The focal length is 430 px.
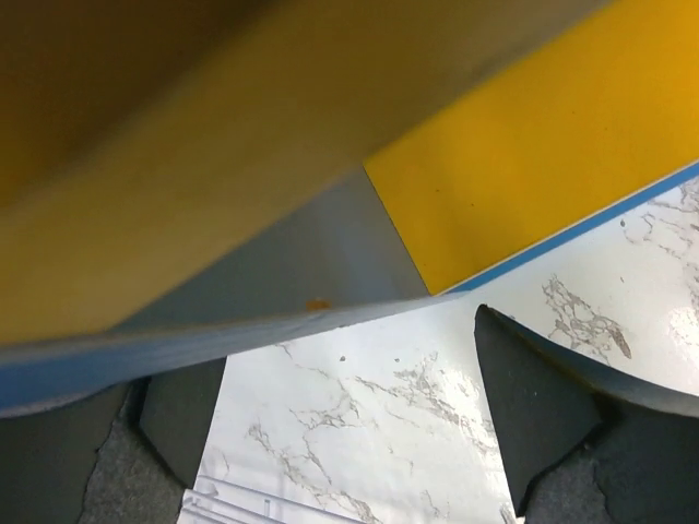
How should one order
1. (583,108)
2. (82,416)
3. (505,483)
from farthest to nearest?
(505,483) > (583,108) > (82,416)

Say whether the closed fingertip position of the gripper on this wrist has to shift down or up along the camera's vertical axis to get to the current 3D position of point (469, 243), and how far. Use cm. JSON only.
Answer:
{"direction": "up", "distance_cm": 2.5}

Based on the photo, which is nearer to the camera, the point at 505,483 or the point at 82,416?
the point at 82,416

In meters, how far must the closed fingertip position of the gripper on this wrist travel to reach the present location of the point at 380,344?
0.152

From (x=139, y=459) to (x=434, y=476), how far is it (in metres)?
0.237

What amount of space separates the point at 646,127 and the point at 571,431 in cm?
9.4

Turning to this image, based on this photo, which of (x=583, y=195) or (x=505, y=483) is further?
(x=505, y=483)

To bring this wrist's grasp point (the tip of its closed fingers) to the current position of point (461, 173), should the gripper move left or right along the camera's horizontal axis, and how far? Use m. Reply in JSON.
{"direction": "right", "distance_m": 0.036}

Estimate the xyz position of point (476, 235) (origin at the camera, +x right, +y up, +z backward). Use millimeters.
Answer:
(39, 9, -138)

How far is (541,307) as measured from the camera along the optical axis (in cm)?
26.2

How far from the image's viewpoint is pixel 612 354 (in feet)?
0.816

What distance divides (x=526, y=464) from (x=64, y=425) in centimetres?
9.8

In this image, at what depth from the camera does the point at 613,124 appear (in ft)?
0.414

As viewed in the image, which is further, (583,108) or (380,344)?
(380,344)

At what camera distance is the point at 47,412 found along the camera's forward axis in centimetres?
6.2

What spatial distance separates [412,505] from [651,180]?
251 mm

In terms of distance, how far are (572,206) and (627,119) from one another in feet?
0.096

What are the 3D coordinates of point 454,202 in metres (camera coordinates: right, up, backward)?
(0.032, 0.020, -0.140)

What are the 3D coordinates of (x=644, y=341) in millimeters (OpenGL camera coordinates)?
(166, -45, -243)

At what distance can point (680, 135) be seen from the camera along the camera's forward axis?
122 millimetres

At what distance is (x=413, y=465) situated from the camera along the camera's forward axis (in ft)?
0.935

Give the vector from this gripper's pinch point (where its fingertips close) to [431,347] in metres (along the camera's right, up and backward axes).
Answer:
(0.052, -0.037, -0.135)

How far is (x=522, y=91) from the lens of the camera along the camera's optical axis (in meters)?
0.133

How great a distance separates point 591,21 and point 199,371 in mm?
155

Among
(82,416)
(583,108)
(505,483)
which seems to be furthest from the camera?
(505,483)

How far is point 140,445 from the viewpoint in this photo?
88mm

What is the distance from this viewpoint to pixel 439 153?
0.141 m
